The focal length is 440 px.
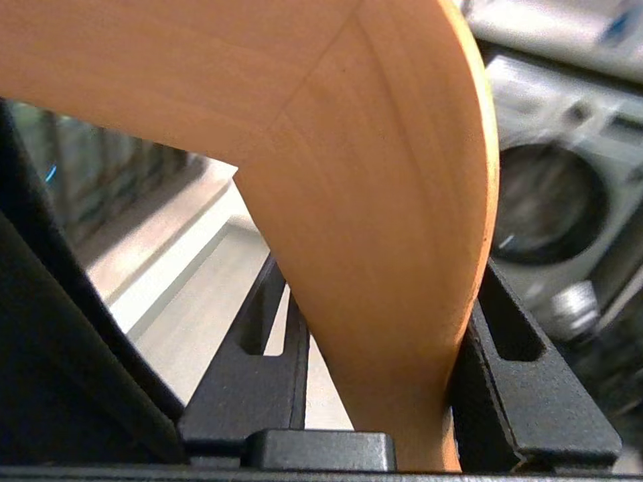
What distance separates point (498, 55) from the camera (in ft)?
3.80

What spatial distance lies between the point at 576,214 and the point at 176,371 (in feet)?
3.93

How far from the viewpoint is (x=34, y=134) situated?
0.78 meters

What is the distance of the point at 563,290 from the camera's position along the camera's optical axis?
131.0 centimetres

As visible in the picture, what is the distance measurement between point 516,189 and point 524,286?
31.3cm

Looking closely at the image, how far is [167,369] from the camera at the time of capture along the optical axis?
1215 millimetres

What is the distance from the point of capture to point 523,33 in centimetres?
112.7

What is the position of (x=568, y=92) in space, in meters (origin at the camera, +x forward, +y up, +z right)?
(1.066, 0.369, 0.614)

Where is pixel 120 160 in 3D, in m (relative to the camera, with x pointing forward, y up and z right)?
(1.036, 0.189, -0.469)

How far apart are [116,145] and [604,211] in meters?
1.26

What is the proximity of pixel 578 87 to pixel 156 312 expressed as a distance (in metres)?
1.21

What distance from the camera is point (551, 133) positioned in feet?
3.62

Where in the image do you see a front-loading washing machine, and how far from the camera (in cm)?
(562, 187), 117.6 cm

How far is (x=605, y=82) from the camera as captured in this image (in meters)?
1.14

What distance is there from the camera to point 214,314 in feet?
4.78
